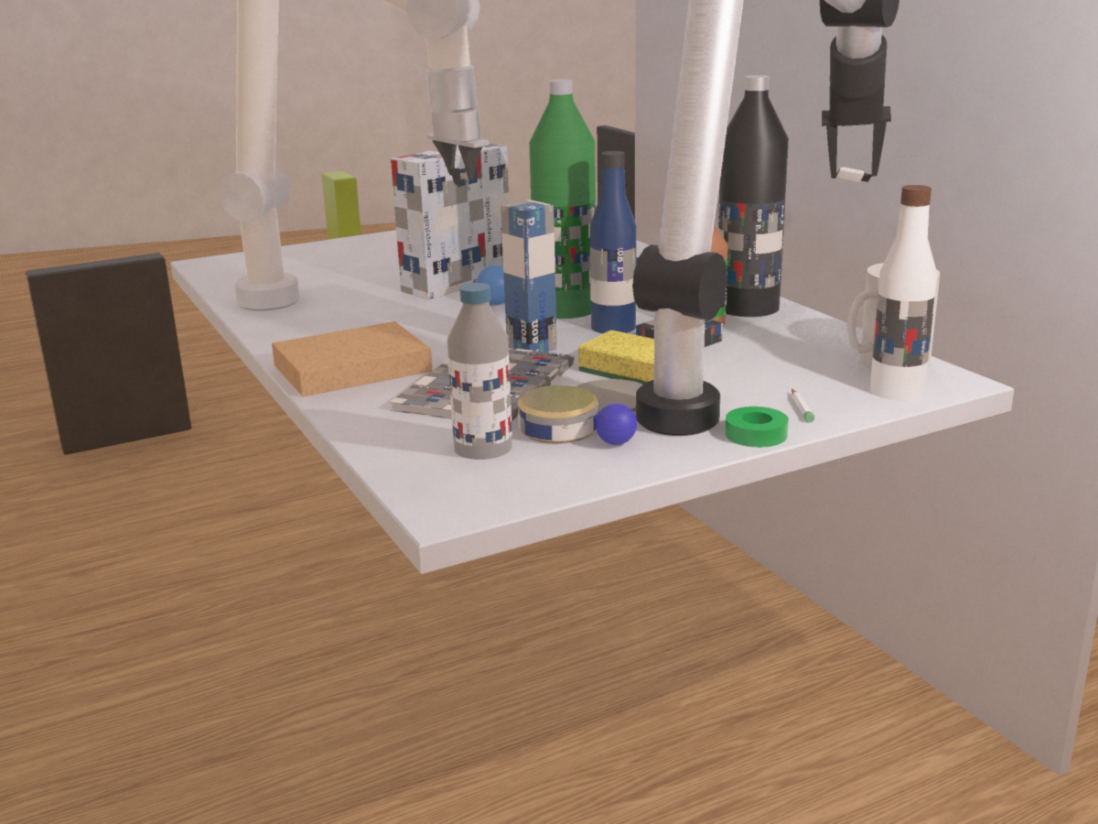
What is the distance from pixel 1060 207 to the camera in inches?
56.30

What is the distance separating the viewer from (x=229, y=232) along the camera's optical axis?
469.2cm

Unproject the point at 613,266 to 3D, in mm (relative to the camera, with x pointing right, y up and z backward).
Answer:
(83, 186, -1484)

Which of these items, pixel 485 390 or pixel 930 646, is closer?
pixel 485 390

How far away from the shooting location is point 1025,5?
1416 millimetres

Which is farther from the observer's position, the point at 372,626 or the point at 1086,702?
the point at 372,626

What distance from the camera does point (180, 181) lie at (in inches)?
180.12

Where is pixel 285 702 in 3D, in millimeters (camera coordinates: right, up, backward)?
(-415, -457, -1819)

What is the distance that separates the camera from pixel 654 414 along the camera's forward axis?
1207 millimetres

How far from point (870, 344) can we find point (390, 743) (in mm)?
913

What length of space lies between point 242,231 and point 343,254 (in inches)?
12.29

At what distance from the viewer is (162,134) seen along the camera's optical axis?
4494 millimetres

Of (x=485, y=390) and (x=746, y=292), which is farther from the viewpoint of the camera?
(x=746, y=292)

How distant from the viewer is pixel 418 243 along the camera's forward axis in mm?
1662

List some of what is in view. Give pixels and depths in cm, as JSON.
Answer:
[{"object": "plug", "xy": [853, 175], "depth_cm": 160.1}, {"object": "sponge", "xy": [618, 357], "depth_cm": 135.1}]

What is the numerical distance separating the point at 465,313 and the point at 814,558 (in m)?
1.11

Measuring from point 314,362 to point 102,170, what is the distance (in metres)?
3.56

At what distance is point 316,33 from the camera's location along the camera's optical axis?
4.50m
